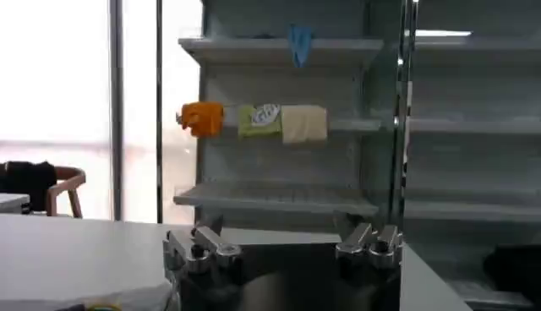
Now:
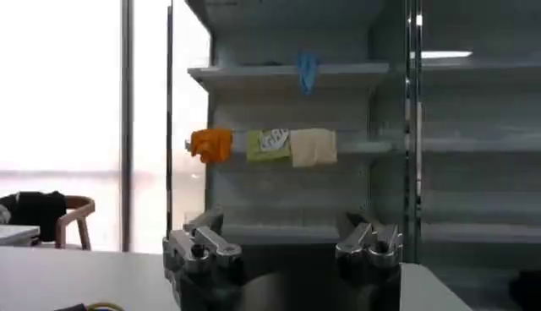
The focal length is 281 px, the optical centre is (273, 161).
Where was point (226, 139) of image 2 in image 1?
[217, 113]
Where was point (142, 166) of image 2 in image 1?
[132, 138]
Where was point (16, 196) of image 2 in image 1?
[5, 165]
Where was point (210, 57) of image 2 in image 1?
[203, 27]
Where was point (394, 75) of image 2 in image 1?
[388, 53]
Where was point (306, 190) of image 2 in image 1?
[296, 166]
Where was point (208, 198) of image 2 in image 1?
[199, 171]
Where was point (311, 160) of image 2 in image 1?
[301, 137]
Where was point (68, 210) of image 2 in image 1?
[58, 181]
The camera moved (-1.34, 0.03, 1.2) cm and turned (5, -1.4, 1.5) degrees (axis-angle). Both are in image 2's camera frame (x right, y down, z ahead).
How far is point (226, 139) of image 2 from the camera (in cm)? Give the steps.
Match in image 1: (217, 113)
Lens distortion: small
With the camera's turn undone = (217, 113) rotated by (-5, 1.4, -1.5) degrees = (224, 139)
Shift in x = 224 - 226 = -2 px, too small to triangulate
Depth ≈ 123.7 cm
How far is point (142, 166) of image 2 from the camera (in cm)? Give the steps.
Match in image 1: (132, 138)
Lens distortion: small
With the camera's turn undone = (132, 138) rotated by (-5, 1.4, -1.5) degrees = (141, 166)
Shift in x = 141 - 142 = -1 px, too small to triangulate
Depth ≈ 195.2 cm
